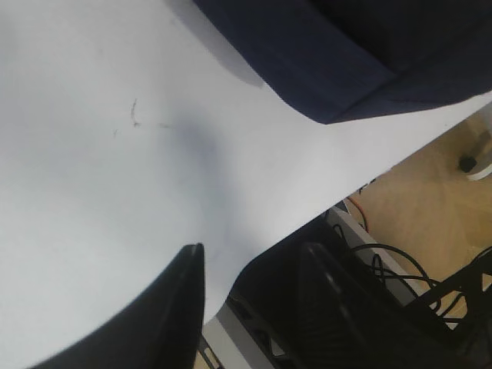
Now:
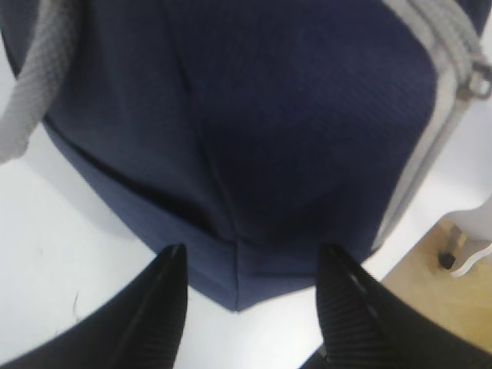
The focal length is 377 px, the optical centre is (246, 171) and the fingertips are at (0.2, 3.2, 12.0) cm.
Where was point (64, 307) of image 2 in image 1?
[123, 109]
